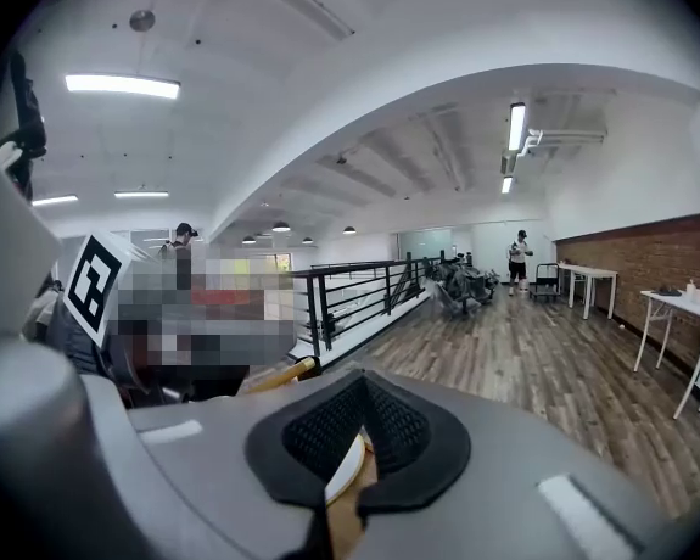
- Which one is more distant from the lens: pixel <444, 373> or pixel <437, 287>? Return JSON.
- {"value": "pixel <437, 287>"}
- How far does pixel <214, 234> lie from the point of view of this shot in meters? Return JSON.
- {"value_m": 4.29}
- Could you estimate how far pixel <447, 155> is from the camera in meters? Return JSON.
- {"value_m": 3.32}
